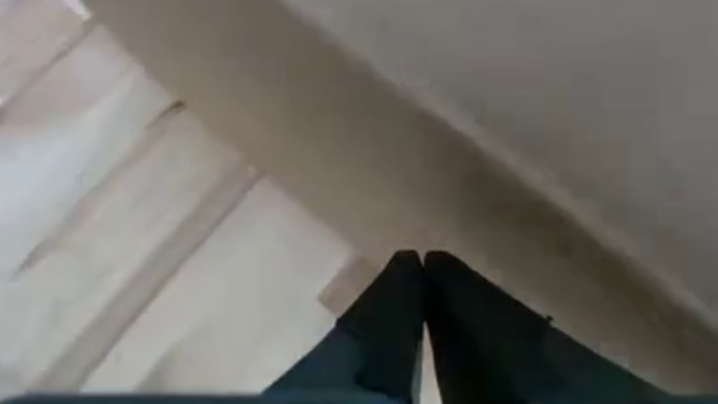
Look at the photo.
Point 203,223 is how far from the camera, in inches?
That's 13.3 inches.
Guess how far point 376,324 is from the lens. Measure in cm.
It's 7.5 centimeters away.
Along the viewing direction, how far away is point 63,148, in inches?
Roughly 13.5 inches from the viewpoint.
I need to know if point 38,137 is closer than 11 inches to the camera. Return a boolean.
false
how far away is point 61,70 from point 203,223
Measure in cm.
Straight line: 13.0 centimeters.
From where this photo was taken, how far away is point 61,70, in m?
Roughly 0.351 meters.
